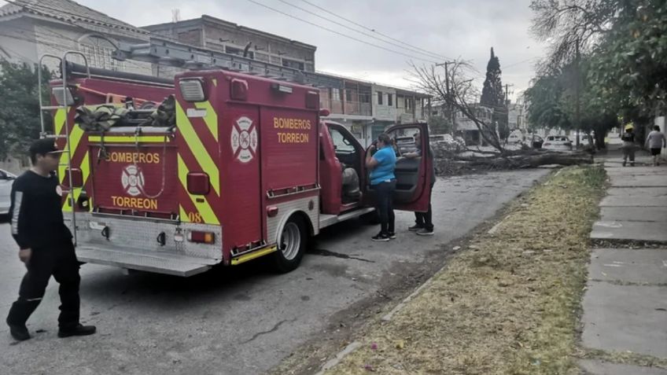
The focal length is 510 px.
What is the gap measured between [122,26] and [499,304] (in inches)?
828

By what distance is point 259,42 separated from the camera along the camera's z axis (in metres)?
31.7

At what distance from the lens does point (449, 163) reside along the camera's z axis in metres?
22.1

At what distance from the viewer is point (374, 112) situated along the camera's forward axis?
45.7 meters

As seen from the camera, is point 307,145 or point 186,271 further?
point 307,145

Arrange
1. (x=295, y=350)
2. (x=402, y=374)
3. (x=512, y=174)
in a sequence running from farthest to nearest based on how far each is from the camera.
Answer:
(x=512, y=174)
(x=295, y=350)
(x=402, y=374)

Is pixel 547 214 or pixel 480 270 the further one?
pixel 547 214

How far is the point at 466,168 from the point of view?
22109 mm

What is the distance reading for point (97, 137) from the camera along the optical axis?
18.4ft

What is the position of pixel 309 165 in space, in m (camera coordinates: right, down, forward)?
(-0.31, -0.28, 6.55)

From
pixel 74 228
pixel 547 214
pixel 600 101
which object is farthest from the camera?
pixel 600 101

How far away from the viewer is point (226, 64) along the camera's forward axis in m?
6.48

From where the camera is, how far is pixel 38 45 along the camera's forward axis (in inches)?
721

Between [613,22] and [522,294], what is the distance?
5.53 meters

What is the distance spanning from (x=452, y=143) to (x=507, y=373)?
23.2 m

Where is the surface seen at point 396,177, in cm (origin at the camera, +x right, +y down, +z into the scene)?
(111, -18, 888)

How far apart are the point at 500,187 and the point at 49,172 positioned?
1380cm

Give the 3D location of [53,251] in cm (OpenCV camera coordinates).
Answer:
(-232, 53, 419)

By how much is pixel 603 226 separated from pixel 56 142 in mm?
7794

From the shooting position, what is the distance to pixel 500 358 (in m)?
3.54

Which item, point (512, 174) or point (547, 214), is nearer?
point (547, 214)

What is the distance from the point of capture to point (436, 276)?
5.77 metres

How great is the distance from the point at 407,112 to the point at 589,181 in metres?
40.3
